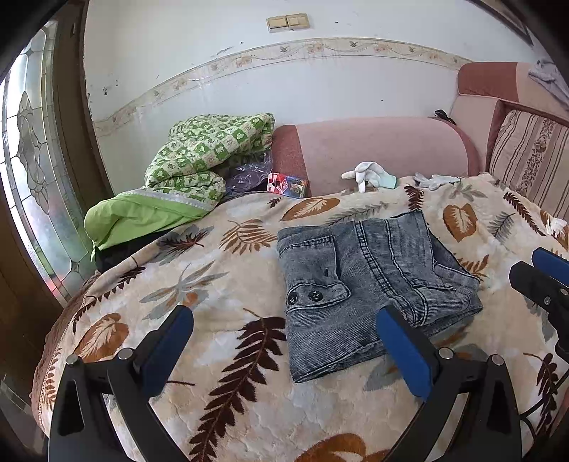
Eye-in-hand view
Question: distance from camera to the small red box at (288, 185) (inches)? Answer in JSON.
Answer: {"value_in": 24.5}

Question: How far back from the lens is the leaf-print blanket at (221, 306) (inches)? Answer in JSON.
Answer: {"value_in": 11.5}

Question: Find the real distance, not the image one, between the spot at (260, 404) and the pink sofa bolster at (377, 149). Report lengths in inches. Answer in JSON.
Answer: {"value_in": 26.9}

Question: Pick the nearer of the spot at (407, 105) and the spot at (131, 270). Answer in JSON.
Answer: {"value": "spot at (131, 270)"}

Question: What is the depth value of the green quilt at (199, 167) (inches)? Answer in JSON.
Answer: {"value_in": 22.1}

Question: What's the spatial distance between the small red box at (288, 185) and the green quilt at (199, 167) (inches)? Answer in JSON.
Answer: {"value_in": 10.4}

